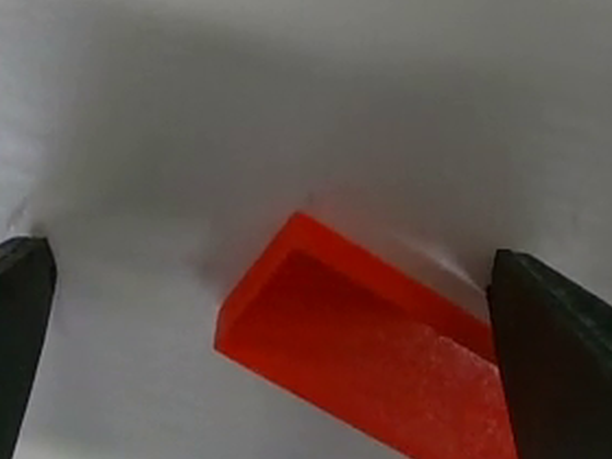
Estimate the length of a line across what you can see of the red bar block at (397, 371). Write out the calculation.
True size: about 2.8 cm
Edges: (365, 431), (440, 295)
Size in pixels = sqrt((440 - 365)^2 + (431 - 295)^2) = 155 px
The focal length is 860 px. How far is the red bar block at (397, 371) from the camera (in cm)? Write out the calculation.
Depth = focal length * true size / size in pixels = 860 * 2.8 / 155 = 15.5 cm
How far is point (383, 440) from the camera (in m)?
0.15
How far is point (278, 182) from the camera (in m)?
0.14
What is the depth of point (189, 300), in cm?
15.5
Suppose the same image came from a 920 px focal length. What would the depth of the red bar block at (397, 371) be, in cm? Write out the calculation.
Depth = focal length * true size / size in pixels = 920 * 2.8 / 155 = 16.6 cm
